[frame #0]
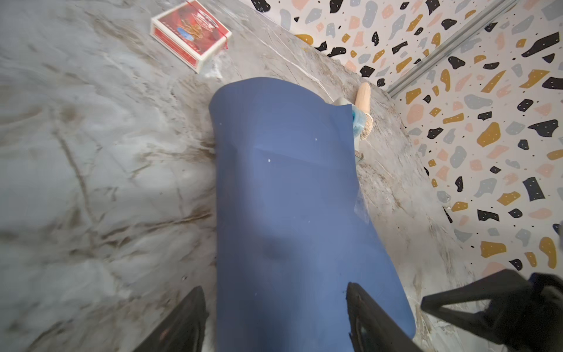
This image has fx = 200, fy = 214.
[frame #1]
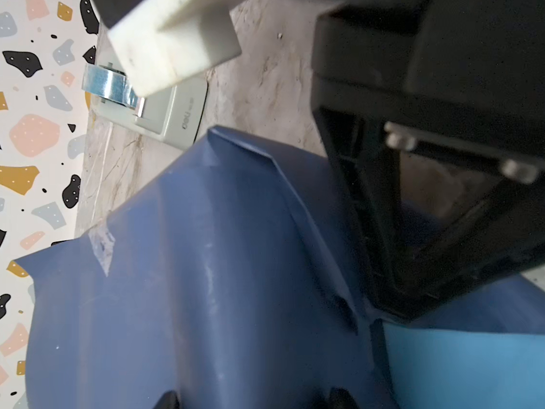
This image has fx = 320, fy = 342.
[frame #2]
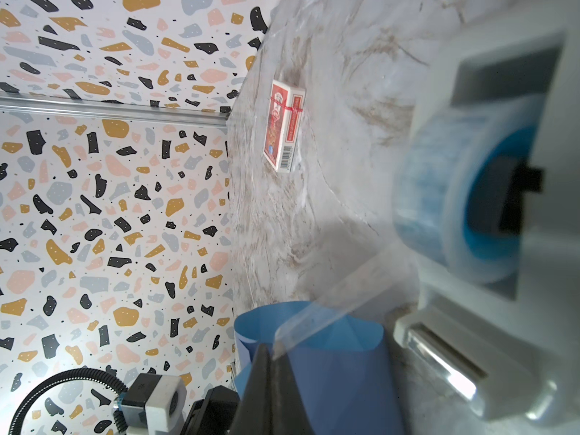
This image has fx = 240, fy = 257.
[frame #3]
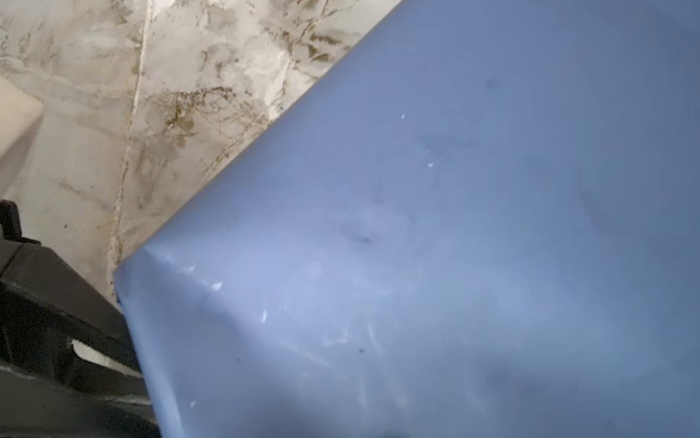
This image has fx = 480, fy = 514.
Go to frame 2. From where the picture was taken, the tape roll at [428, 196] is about 71 mm away.
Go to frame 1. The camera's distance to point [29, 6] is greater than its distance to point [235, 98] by 240 mm.
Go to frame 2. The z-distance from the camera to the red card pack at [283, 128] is 274 mm.
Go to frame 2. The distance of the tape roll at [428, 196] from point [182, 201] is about 745 mm.
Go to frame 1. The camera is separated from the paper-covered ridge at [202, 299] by 77 mm.
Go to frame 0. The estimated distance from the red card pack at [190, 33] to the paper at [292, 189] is 221 mm.
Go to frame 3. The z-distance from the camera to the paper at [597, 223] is 99 mm.
